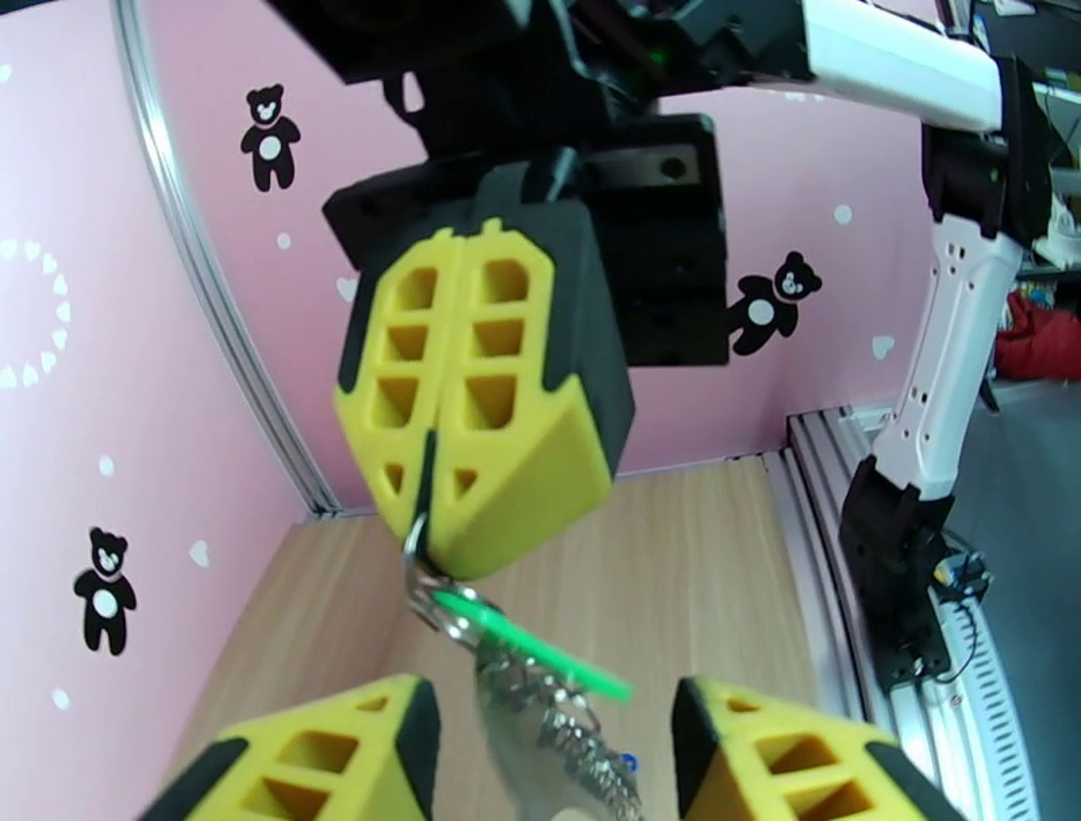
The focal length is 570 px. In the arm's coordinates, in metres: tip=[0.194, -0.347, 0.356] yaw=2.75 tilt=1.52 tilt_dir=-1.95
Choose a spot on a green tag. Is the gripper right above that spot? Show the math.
Green tag: pixel (481, 613)
Going straight down, the gripper lands: below the image
Offset right in the image ≈ -0.012 m
Offset up in the image ≈ 0.012 m
Image right, in the arm's axes = (cos(yaw), sin(yaw)) = (cos(2.75), sin(2.75)) = (-0.924, 0.382)
Image up, in the arm's axes = (-sin(yaw), cos(yaw)) = (-0.382, -0.924)
Move = offset right * image right + offset up * image up = -0.012 * (-0.924, 0.382) + 0.012 * (-0.382, -0.924) = (0.007, -0.016) m
Target = tip + move = (0.194, -0.347) + (0.007, -0.016) = (0.201, -0.363) m
Distance to move = sqrt(0.007^2 + (-0.016)^2) = 0.017 m
Lined up (within 0.02 m)? 0.017 < 0.02, so yes
